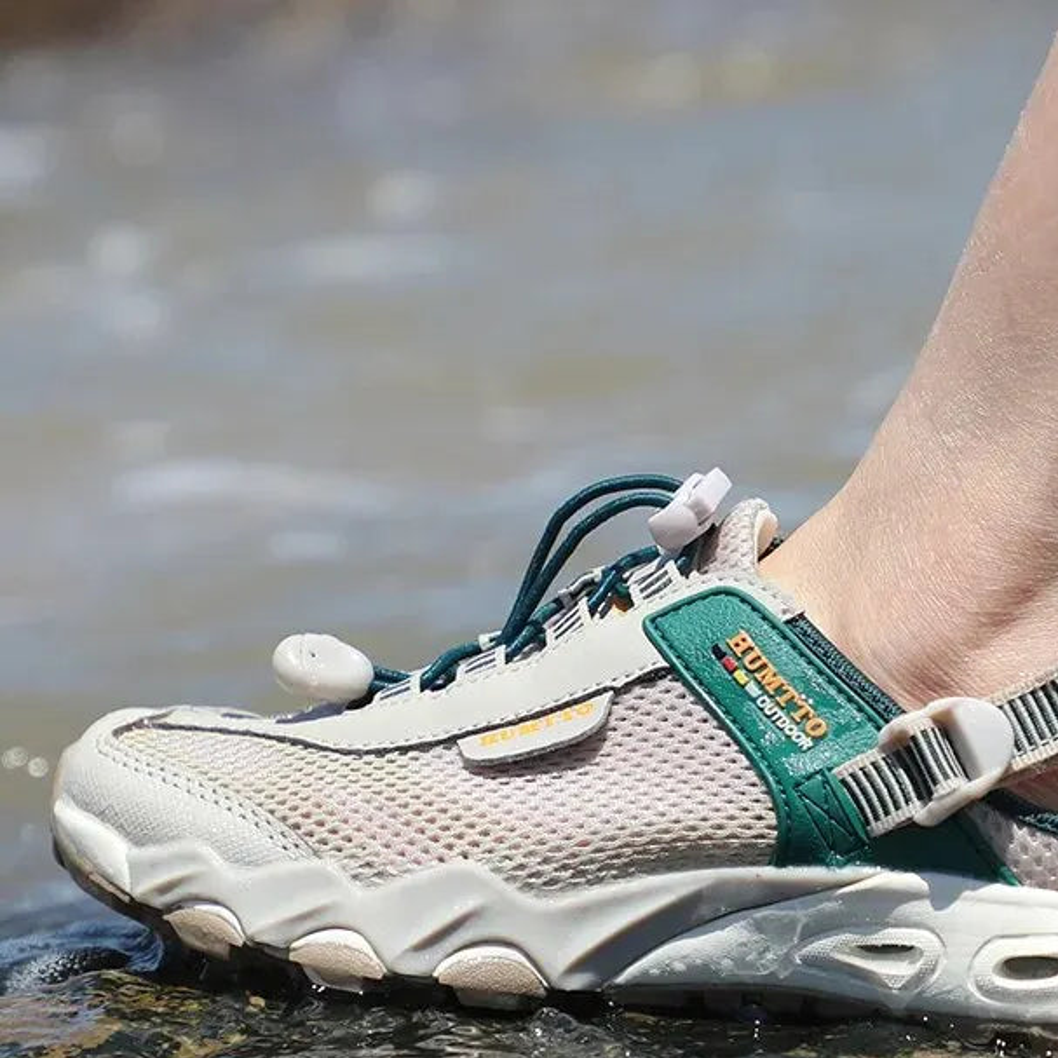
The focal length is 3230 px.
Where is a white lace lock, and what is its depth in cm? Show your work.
Location: (321, 668)
Endpoints: (272, 656), (372, 680)
Size in pixels = √((372 - 272)² + (680 - 656)²) = 103 px
True size ≈ 2.3 cm
Distance from the camera = focal length · true size / size in pixels = 3230 · 2.3 / 103 = 72.1 cm
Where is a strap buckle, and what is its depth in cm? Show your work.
Location: (964, 745)
Endpoints: (922, 827), (980, 698)
Size in pixels = √((980 - 922)² + (827 - 698)²) = 141 px
True size ≈ 2.9 cm
Distance from the camera = focal length · true size / size in pixels = 3230 · 2.9 / 141 = 66.4 cm
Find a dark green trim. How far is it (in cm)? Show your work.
Location: (797, 757)
Endpoints: (682, 600), (978, 879)
Size in pixels = √((978 - 682)² + (879 - 600)²) = 407 px
True size ≈ 8.6 cm
Distance from the camera = focal length · true size / size in pixels = 3230 · 8.6 / 407 = 68.3 cm
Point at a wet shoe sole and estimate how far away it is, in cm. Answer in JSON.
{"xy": [699, 938], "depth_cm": 69.4}
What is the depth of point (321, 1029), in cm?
69.4
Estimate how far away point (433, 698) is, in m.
0.719
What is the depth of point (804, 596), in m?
0.700
